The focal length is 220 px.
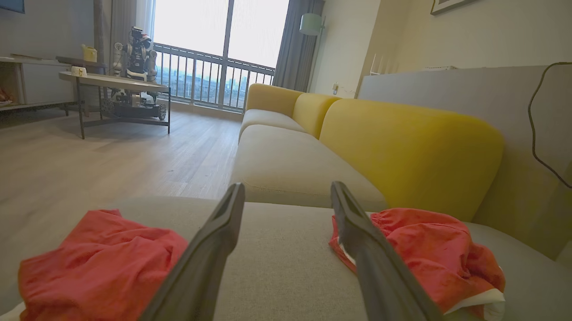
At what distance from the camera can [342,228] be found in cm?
8.4

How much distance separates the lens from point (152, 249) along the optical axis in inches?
9.16

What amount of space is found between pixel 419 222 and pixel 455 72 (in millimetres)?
1010

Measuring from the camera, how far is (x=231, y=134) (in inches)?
107.60

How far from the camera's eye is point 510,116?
748 mm

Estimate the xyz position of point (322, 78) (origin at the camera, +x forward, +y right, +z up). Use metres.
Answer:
(2.939, 0.481, 1.237)

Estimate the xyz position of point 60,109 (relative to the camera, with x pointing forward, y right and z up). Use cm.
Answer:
(224.7, -245.7, 66.6)

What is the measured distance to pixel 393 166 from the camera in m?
0.856

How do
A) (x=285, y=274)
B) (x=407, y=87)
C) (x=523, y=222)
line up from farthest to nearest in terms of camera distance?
(x=407, y=87)
(x=523, y=222)
(x=285, y=274)

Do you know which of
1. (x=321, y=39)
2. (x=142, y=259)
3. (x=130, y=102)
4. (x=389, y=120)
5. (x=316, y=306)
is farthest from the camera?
(x=321, y=39)

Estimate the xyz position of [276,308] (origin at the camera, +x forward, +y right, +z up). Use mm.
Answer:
(258, -12, -166)

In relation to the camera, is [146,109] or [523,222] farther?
[146,109]

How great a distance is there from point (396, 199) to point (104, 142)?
203.8 cm

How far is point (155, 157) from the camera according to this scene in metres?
1.599

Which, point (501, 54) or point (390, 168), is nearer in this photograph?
point (390, 168)

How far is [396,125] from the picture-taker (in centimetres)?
89.7

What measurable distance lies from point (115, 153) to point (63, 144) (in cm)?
38.1

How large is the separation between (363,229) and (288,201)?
620 millimetres

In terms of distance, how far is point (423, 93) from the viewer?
1.188m

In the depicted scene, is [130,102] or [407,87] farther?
[130,102]

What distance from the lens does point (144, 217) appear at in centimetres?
38.5

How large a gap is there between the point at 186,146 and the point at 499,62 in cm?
219.8

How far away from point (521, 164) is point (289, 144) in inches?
36.41
